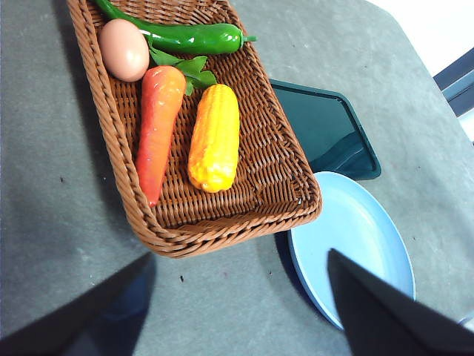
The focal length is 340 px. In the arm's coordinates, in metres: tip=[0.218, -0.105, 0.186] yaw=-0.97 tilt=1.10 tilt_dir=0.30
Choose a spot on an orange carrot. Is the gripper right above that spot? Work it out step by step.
Orange carrot: pixel (159, 130)
Going straight down, the gripper lands at: (121, 349)
Error right in the picture ≈ -0.018 m (measured in the arm's xy plane; from this camera angle, the point appears right of the landing spot)
Error up in the picture ≈ 0.163 m
Picture right, in the arm's axes = (cos(yaw), sin(yaw)) = (cos(-0.97), sin(-0.97)) = (0.565, -0.825)
Picture up, in the arm's axes = (-sin(yaw), cos(yaw)) = (0.825, 0.565)
Move = error right · picture right + error up · picture up = -0.018 · (0.565, -0.825) + 0.163 · (0.825, 0.565) = (0.124, 0.107) m
Goal = tip + move = (0.218, -0.105) + (0.124, 0.107) = (0.342, 0.002) m
Distance to move = √(0.124² + 0.107²) = 0.164 m
Lined up (within 0.02 m)? 0.164 ≥ 0.02, so no
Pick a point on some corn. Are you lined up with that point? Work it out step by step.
Corn: pixel (215, 136)
Going straight down, the gripper lands at: (121, 349)
Error right in the picture ≈ 0.030 m
Error up in the picture ≈ 0.166 m
Picture right, in the arm's axes = (cos(yaw), sin(yaw)) = (cos(-0.97), sin(-0.97)) = (0.565, -0.825)
Picture up, in the arm's axes = (-sin(yaw), cos(yaw)) = (0.825, 0.565)
Move = error right · picture right + error up · picture up = 0.030 · (0.565, -0.825) + 0.166 · (0.825, 0.565) = (0.154, 0.069) m
Goal = tip + move = (0.218, -0.105) + (0.154, 0.069) = (0.372, -0.036) m
Distance to move = √(0.154² + 0.069²) = 0.169 m
Lined up (within 0.02 m)? 0.169 ≥ 0.02, so no
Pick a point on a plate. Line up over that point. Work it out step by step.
Plate: pixel (355, 237)
Going straight down, the gripper lands at: (121, 349)
Error right in the picture ≈ 0.274 m
Error up in the picture ≈ 0.160 m
Picture right, in the arm's axes = (cos(yaw), sin(yaw)) = (cos(-0.97), sin(-0.97)) = (0.565, -0.825)
Picture up, in the arm's axes = (-sin(yaw), cos(yaw)) = (0.825, 0.565)
Move = error right · picture right + error up · picture up = 0.274 · (0.565, -0.825) + 0.160 · (0.825, 0.565) = (0.287, -0.136) m
Goal = tip + move = (0.218, -0.105) + (0.287, -0.136) = (0.505, -0.241) m
Distance to move = √(0.287² + (-0.136)²) = 0.318 m
Lined up already (within 0.02 m)? 0.318 ≥ 0.02, so no
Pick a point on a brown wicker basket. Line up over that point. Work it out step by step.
Brown wicker basket: pixel (296, 204)
Going straight down, the gripper lands at: (121, 349)
Error right in the picture ≈ 0.127 m
Error up in the picture ≈ 0.132 m
Picture right, in the arm's axes = (cos(yaw), sin(yaw)) = (cos(-0.97), sin(-0.97)) = (0.565, -0.825)
Picture up, in the arm's axes = (-sin(yaw), cos(yaw)) = (0.825, 0.565)
Move = error right · picture right + error up · picture up = 0.127 · (0.565, -0.825) + 0.132 · (0.825, 0.565) = (0.181, -0.030) m
Goal = tip + move = (0.218, -0.105) + (0.181, -0.030) = (0.399, -0.135) m
Distance to move = √(0.181² + (-0.030)²) = 0.183 m
Lined up already (within 0.02 m)? 0.183 ≥ 0.02, so no
